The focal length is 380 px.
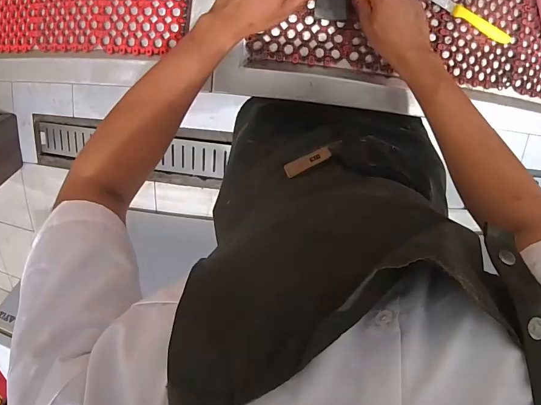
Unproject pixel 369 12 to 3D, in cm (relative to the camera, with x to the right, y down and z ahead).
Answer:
(11.0, -22.4, 39.0)

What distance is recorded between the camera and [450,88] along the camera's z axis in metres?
0.372

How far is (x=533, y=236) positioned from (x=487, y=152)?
106 millimetres

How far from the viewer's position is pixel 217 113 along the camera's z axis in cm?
142.8

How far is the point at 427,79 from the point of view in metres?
0.379

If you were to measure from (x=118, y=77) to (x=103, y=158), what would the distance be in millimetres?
261

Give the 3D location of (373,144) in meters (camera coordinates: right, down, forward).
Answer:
(0.142, -0.080, 0.499)

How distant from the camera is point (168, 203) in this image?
61.54 inches

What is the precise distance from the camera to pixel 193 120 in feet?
4.691

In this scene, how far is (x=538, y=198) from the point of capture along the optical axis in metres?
0.319

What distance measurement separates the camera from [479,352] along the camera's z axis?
0.163 meters

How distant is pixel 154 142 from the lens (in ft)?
1.259

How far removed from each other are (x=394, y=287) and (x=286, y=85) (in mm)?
371

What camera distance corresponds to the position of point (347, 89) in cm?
51.9

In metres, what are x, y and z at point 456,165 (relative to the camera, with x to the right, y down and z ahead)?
(0.199, -0.038, 0.366)
